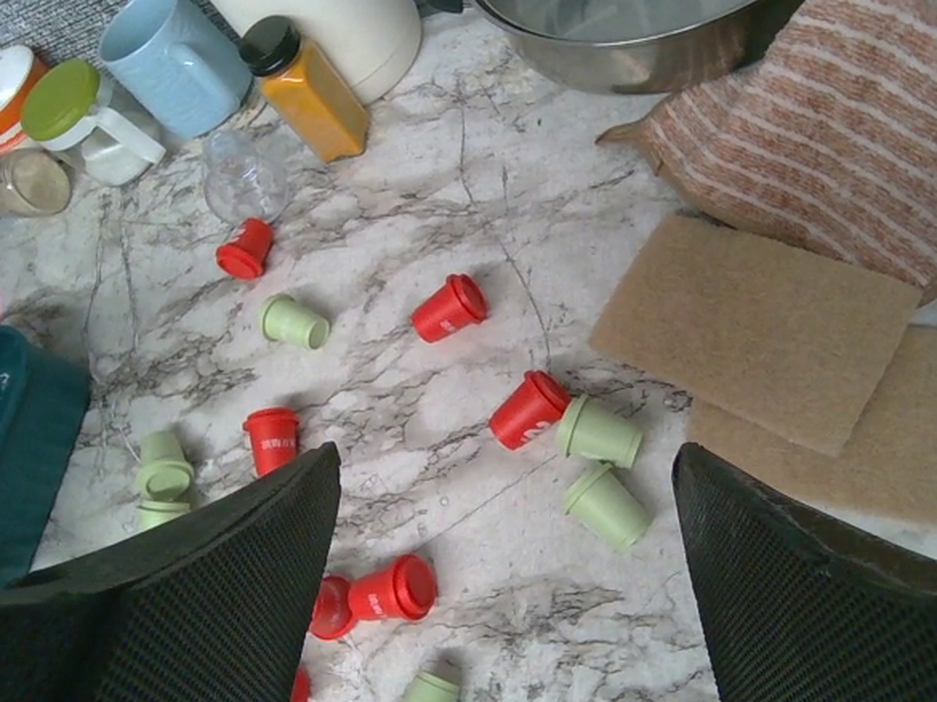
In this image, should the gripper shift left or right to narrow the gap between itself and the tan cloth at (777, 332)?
right
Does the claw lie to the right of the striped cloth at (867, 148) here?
no
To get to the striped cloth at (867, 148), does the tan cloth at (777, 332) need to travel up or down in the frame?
up
